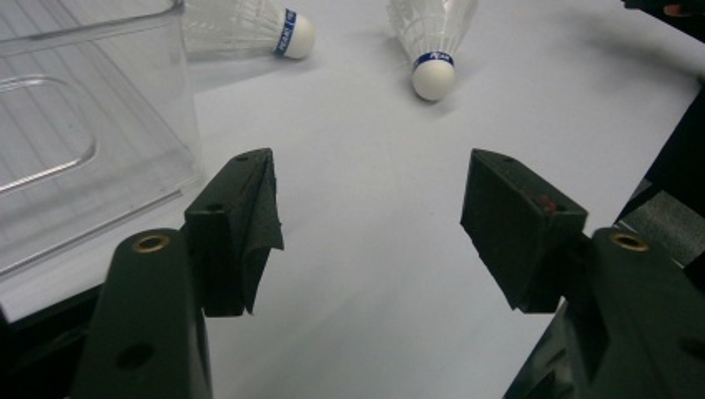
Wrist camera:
Seen from the camera, the spot at (128, 228) lies at a depth of 143 millimeters.
Measured in 3D, the distance from the spot at (5, 266) to the spot at (459, 263) is 175 millimeters.
From where the picture was taken, the spot at (459, 263) is about 166 millimeters away.
Of the pair the spot at (207, 215) and the spot at (12, 273), the one farther out is the spot at (12, 273).
The spot at (404, 138) is farther from the camera than the spot at (251, 173) by 115 millimeters.
The spot at (5, 266) appears at a camera distance of 125 millimeters.
The straight-line distance between the spot at (12, 273) and the spot at (251, 173) is 103 millimeters.
